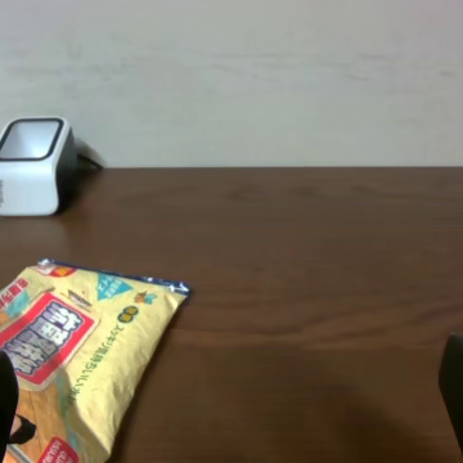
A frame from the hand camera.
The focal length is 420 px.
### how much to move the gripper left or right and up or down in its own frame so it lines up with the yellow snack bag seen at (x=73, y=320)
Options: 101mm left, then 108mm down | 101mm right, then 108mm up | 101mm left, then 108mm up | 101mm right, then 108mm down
101mm left, then 108mm down

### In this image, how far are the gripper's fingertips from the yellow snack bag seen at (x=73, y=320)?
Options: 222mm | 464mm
222mm

